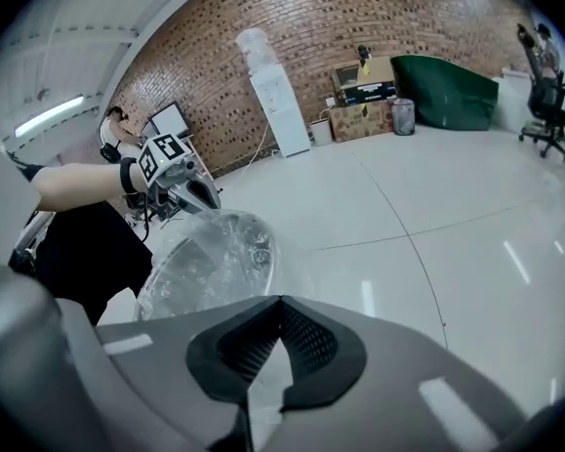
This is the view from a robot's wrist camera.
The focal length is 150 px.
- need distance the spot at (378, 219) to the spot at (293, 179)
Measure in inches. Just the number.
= 26.0
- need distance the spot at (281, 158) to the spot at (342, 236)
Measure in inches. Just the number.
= 51.2
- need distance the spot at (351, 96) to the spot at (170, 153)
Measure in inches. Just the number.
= 58.9
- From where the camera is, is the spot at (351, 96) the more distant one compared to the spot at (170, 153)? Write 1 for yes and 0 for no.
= 1
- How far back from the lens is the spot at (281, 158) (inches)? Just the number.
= 59.8
